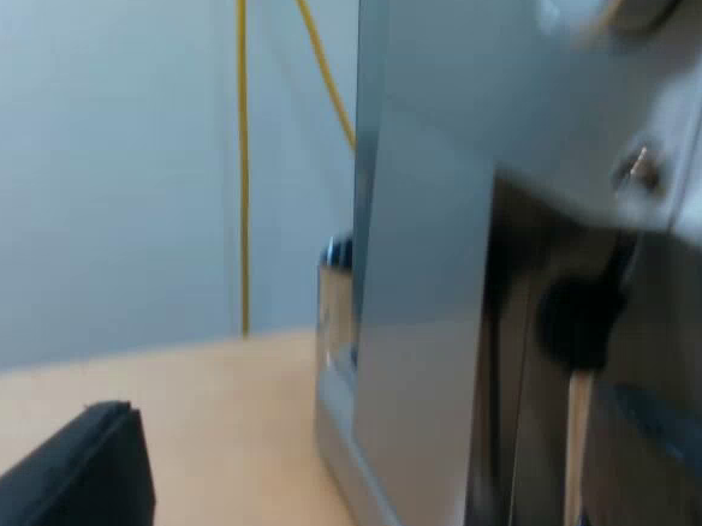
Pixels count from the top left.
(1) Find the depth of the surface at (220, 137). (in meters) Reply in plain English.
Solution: The distance between the camera and the surface at (220, 137) comes out to 0.970 metres.
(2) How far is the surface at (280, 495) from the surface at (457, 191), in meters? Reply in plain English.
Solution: The actual distance between the surface at (280, 495) and the surface at (457, 191) is close to 0.230 metres.
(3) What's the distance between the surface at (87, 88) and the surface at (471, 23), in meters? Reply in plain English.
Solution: Between the surface at (87, 88) and the surface at (471, 23), the distance is 0.773 metres.
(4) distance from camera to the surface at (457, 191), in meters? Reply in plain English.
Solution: The z-distance from the camera to the surface at (457, 191) is 0.243 metres.
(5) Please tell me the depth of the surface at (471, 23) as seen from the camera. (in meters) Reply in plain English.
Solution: The camera depth at the surface at (471, 23) is 0.224 metres.
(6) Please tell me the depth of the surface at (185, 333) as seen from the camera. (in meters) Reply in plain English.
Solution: The surface at (185, 333) is at a depth of 1.054 metres.
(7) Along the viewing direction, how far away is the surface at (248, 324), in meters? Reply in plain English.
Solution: Along the camera's viewing axis, the surface at (248, 324) is 1.082 metres out.
